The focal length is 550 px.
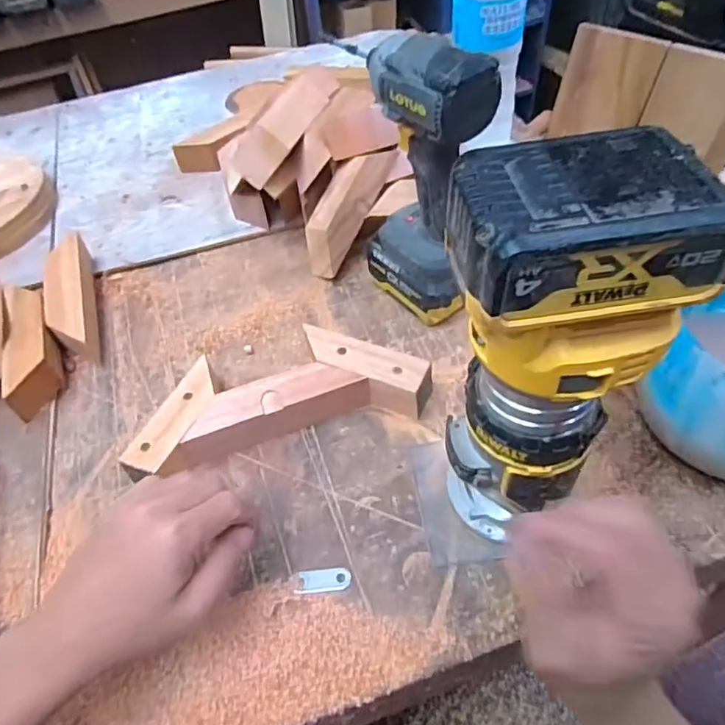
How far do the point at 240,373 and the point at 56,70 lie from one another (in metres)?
1.891

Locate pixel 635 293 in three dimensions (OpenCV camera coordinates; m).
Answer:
(0.114, -0.029, 0.230)

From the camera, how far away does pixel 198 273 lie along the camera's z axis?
635 mm

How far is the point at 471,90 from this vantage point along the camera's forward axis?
392mm

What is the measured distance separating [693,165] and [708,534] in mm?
298

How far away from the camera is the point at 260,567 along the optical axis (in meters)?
0.416

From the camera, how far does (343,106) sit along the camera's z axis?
60.8 centimetres

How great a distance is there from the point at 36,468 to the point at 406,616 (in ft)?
1.115

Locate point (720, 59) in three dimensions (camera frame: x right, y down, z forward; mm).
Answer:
(738, -623, 1137)

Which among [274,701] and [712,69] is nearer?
[274,701]

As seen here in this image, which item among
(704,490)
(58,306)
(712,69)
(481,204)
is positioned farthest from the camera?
(712,69)

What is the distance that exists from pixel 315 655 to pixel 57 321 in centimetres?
39.7

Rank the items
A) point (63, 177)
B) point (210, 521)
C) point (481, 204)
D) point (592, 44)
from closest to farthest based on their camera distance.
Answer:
point (481, 204), point (210, 521), point (63, 177), point (592, 44)

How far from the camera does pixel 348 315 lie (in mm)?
576

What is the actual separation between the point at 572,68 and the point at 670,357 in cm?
120.4

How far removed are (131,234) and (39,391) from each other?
0.250 m

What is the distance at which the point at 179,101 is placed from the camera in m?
0.906

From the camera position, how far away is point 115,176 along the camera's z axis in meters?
0.774

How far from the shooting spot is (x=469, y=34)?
1.990 ft

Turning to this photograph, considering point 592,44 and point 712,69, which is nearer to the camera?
point 712,69

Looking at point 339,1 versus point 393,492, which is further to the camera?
point 339,1

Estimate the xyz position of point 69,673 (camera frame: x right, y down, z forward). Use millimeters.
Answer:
(-157, 167, 296)

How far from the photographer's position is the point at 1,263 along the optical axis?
25.43 inches
